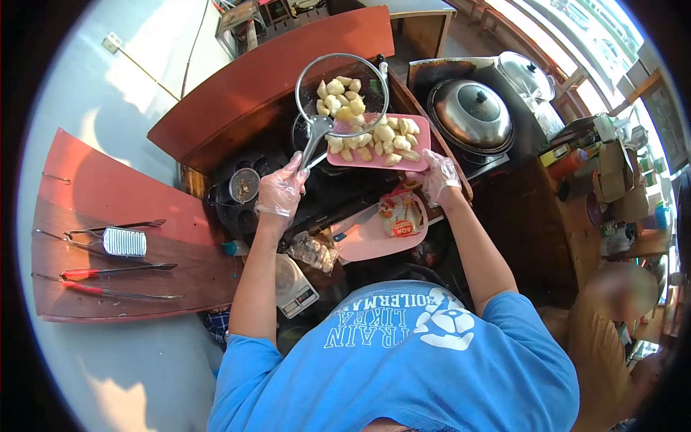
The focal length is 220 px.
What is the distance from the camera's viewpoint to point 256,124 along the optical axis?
2.157ft

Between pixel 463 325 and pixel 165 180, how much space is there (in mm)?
956

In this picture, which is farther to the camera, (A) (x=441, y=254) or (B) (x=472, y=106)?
(A) (x=441, y=254)

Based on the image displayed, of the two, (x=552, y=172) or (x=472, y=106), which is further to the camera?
(x=552, y=172)

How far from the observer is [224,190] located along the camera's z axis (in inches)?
26.56

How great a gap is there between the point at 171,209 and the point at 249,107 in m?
0.403

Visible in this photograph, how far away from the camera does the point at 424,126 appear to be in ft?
1.551

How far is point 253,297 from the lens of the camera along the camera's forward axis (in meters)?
0.353

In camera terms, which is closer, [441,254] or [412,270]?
[412,270]

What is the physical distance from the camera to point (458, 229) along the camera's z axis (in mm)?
415

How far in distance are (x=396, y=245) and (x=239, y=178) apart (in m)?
0.592

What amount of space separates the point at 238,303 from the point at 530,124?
3.439 ft

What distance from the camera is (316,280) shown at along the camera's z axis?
0.752 metres

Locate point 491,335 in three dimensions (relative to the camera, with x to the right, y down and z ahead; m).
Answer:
(0.175, 0.147, 0.222)

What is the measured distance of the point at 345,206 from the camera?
2.494ft

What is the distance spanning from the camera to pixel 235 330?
1.116 ft

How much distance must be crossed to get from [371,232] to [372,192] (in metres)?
0.138

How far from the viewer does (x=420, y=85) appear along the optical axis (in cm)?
63.8

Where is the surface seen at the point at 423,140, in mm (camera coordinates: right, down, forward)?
(153, -191, 471)

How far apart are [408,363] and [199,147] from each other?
84.3 centimetres

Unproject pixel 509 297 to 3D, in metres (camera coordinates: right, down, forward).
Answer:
(0.269, 0.132, 0.309)
